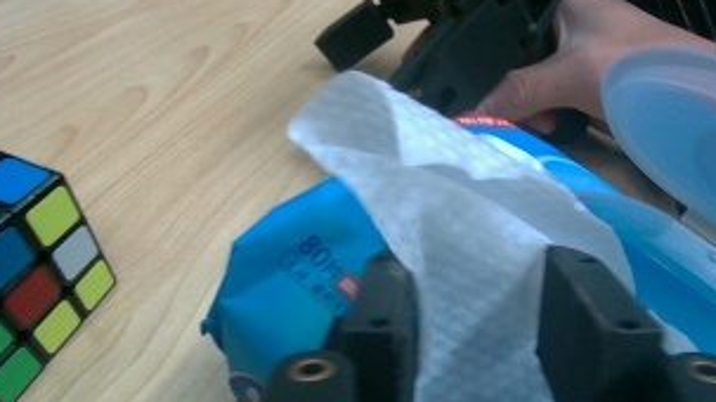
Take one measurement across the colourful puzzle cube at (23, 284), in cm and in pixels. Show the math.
Real span ~ 7.3 cm
Edges: (23, 161), (23, 393)
Span in the image = 393 - 161 = 232 px
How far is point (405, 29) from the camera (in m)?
0.34
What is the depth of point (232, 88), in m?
0.28
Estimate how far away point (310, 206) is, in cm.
13.2
